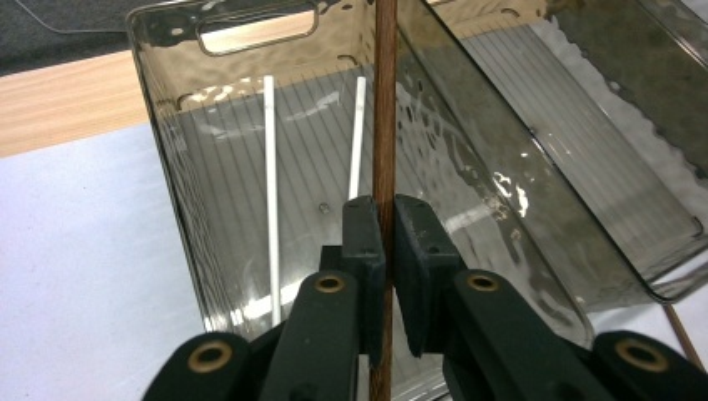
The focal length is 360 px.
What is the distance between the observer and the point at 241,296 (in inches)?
8.65

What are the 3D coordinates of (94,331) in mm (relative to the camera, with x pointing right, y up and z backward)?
(-150, -76, -208)

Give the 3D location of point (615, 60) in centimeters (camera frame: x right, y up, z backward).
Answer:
(21.0, 11.3, -28.9)

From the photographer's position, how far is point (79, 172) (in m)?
0.245

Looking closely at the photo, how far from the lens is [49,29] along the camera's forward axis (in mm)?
1169

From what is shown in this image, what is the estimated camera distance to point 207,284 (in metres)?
0.162

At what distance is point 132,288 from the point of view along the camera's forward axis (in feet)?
0.718

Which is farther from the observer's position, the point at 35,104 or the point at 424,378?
the point at 35,104

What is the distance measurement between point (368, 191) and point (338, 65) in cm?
11.4

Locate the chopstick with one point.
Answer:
(384,126)

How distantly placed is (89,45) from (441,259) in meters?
1.490

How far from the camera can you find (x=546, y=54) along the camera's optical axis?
0.334 m

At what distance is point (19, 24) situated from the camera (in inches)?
45.80

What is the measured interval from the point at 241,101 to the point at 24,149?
165mm

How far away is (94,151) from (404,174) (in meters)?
0.220

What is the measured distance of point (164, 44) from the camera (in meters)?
0.238

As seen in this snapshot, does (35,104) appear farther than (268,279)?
Yes

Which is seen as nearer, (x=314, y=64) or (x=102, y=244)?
(x=102, y=244)
